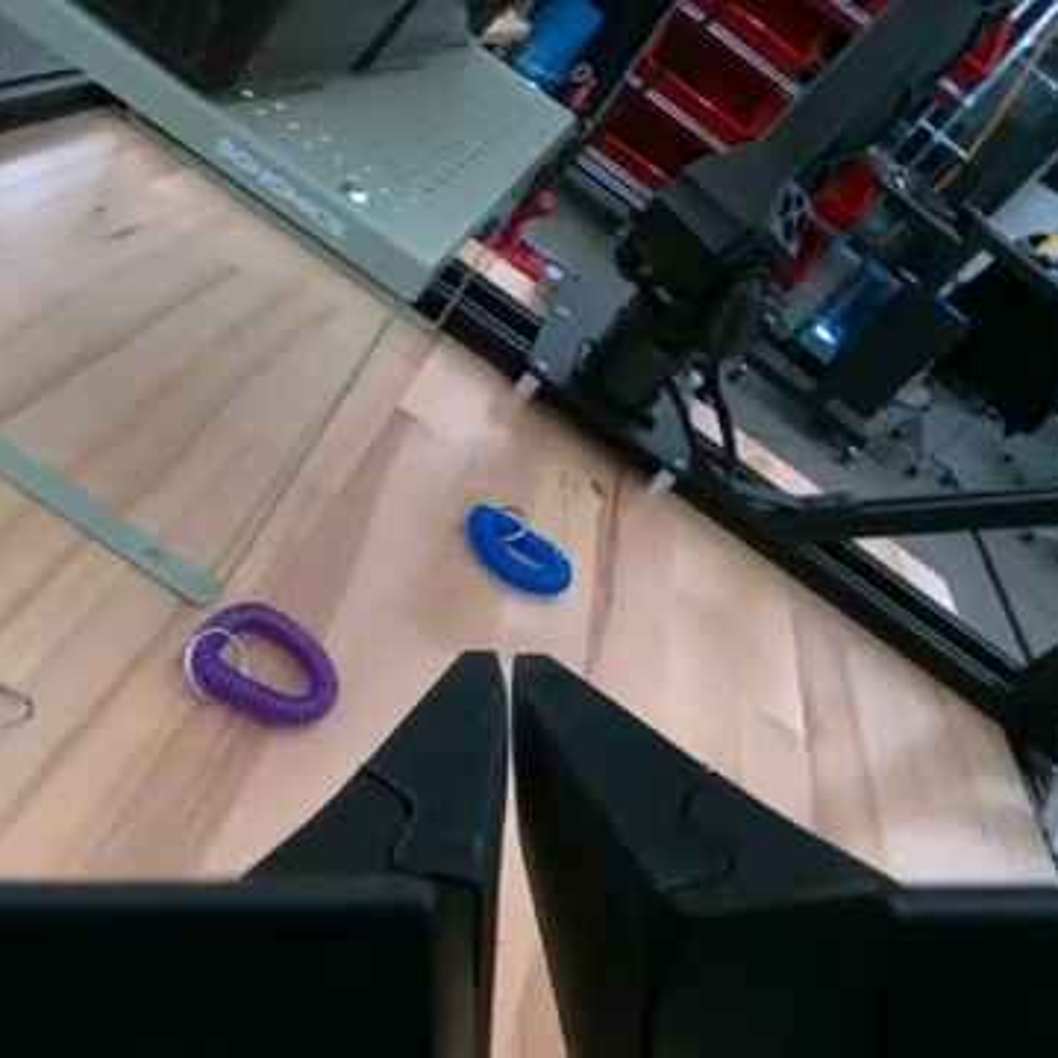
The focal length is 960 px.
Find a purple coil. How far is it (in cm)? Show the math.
Position in the image: (277, 706)
Endpoints: (199, 633), (336, 694)
Size in the image = √((336 − 199)² + (694 − 633)²) = 150 px
Real size ≈ 5.2 cm
Distance from the camera = focal length × real size ÷ size in the image = 960 × 5.2 ÷ 150 = 33.3 cm
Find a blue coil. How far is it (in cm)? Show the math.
Position in the image: (518, 553)
Endpoints: (472, 516), (563, 591)
Size in the image = √((563 − 472)² + (591 − 516)²) = 118 px
Real size ≈ 5.7 cm
Distance from the camera = focal length × real size ÷ size in the image = 960 × 5.7 ÷ 118 = 46.4 cm
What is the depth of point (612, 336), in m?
0.606
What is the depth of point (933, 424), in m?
3.805
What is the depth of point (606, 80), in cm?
343.1
